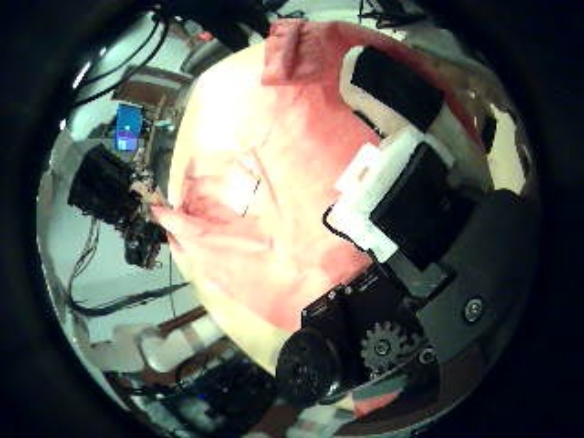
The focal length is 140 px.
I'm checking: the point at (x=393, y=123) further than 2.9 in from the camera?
Yep.
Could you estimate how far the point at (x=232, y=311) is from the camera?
Around 10.4 in.
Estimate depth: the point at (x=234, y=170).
Around 8.4 in.
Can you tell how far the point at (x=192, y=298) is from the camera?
Around 53.5 in.
